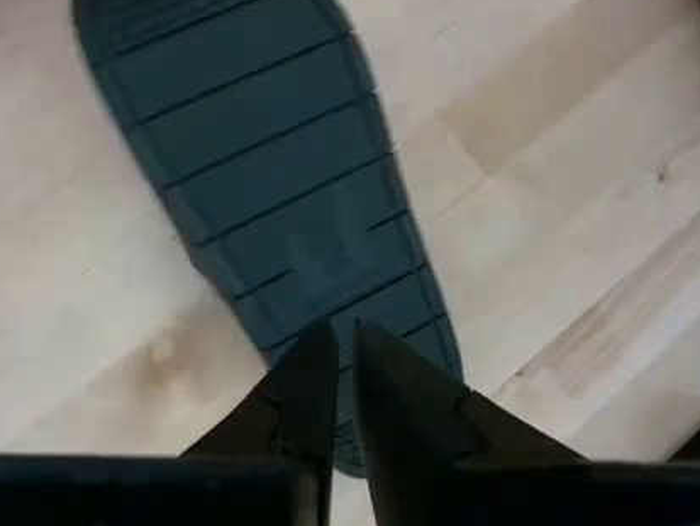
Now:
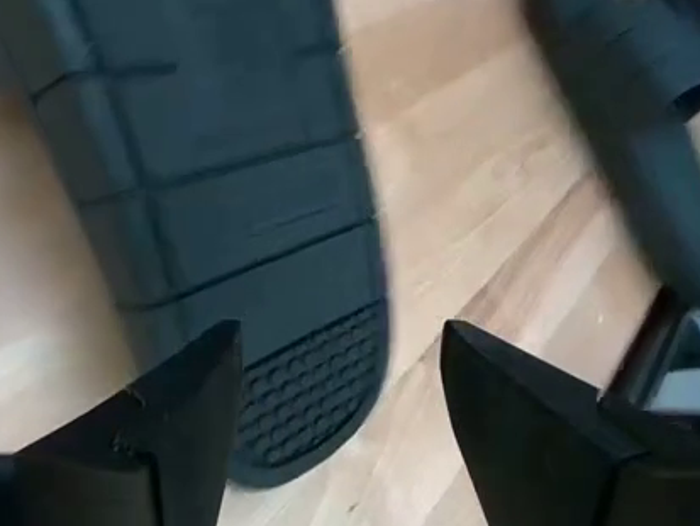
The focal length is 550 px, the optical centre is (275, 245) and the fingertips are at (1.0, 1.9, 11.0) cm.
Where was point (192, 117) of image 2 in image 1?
[303, 294]
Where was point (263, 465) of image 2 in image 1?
[357, 465]
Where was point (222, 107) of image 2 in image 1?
[319, 281]
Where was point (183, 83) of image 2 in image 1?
[295, 277]
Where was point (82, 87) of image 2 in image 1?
[242, 300]
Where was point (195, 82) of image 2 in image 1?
[304, 272]
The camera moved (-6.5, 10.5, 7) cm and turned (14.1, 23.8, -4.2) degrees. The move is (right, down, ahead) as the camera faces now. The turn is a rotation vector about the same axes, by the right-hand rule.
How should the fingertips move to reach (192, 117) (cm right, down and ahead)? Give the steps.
Same point in image 1: (303, 294)
Lens distortion: small
Corrected for the turn = (303, 294) rotated by (-14.1, -23.8, 4.2) degrees = (49, 440)
Parallax in y = 440 - 117 = 323 px
Pixels from centre = 440 - 245 = 195 px
Depth = (focal length * move down - pixels from centre * move ahead) / parallax = (550 * 10.5 - 195 * 7) / 323 = (5775 - 1365) / 323 = 4410 / 323 = 13.7 cm
Right of the camera = (x - centre x) * depth / focal length = (192 - 275) * 13.7 / 550 = -2.1 cm
Down from the camera = (y - centre y) * depth / focal length = (117 - 245) * 13.7 / 550 = -3.2 cm
Offset = (right, down, depth) - fingertips = (-2.1, -3.2, 13.7) - (1.0, 1.9, 11.0) = (-3.1, -5.1, 2.7) cm
Would the fingertips close on that exact spot? no
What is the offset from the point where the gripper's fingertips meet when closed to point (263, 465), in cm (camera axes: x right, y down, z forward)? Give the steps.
Same point in image 1: (357, 465)
Lens distortion: small
Corrected for the turn = (357, 465) rotated by (-14.1, -23.8, 4.2) degrees = (92, 654)
Parallax in y = 654 - 465 = 189 px
Pixels from centre = 654 - 245 = 409 px
Depth = (focal length * move down - pixels from centre * move ahead) / parallax = (550 * 10.5 - 409 * 7) / 189 = (5775 - 2863) / 189 = 2912 / 189 = 15.4 cm
Right of the camera = (x - centre x) * depth / focal length = (263 - 275) * 15.4 / 550 = -0.3 cm
Down from the camera = (y - centre y) * depth / focal length = (465 - 245) * 15.4 / 550 = 6.2 cm
Offset = (right, down, depth) - fingertips = (-0.3, 6.2, 15.4) - (1.0, 1.9, 11.0) = (-1.3, 4.3, 4.4) cm
Would the fingertips close on that exact spot? no
